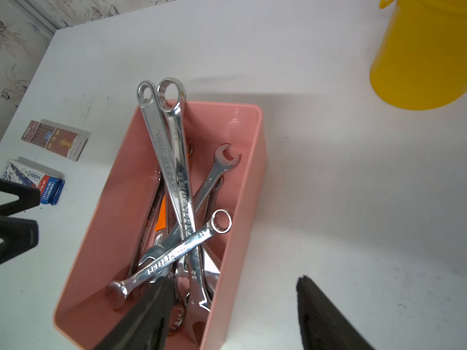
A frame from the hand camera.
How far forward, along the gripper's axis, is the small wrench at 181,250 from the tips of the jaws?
96 mm
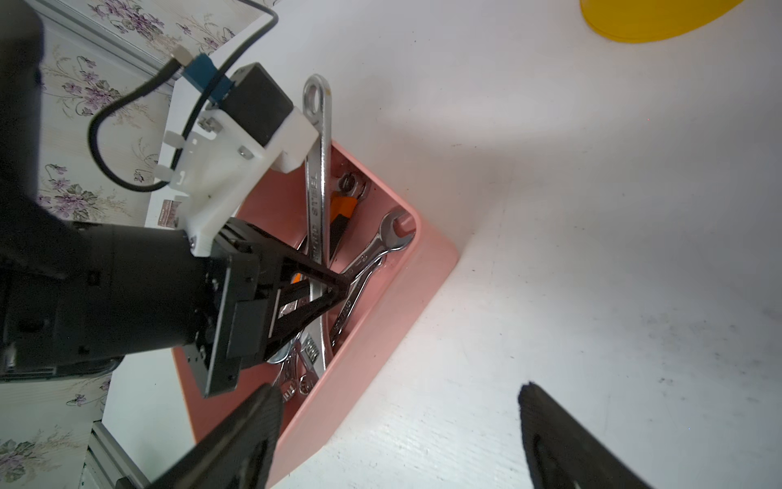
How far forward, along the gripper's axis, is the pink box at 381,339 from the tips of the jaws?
79 mm
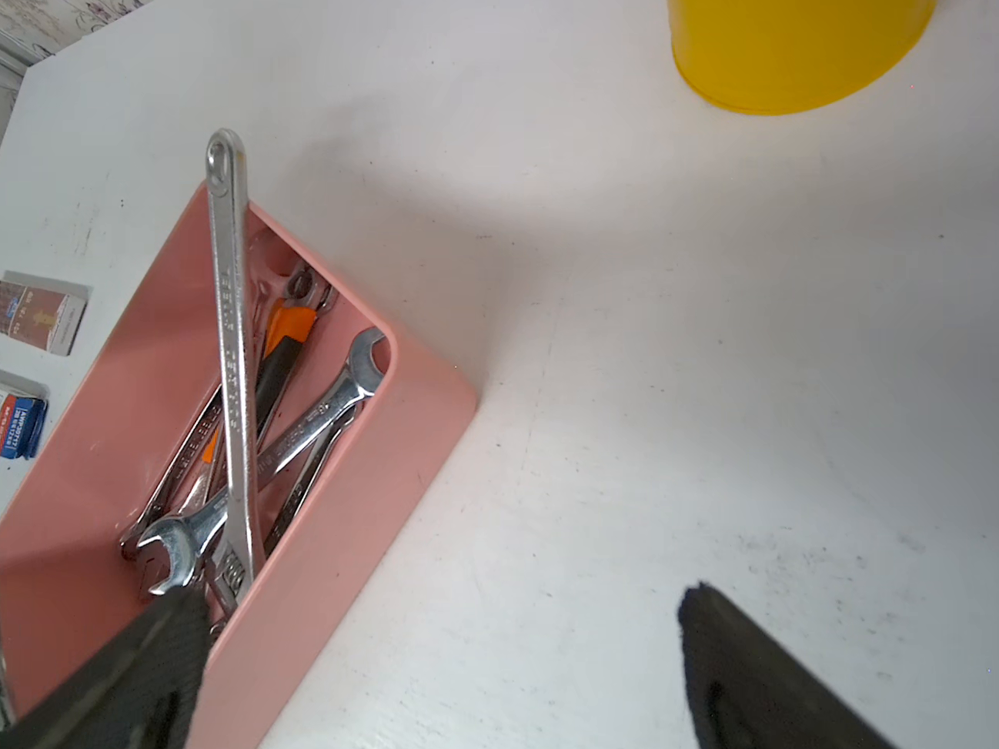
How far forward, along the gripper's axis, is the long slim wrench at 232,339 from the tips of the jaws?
154 mm
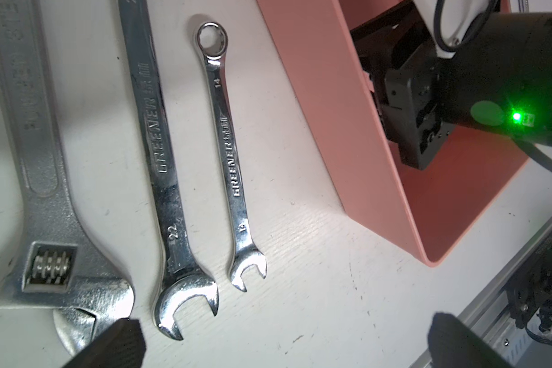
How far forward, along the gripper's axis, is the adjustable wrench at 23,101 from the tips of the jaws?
90 mm
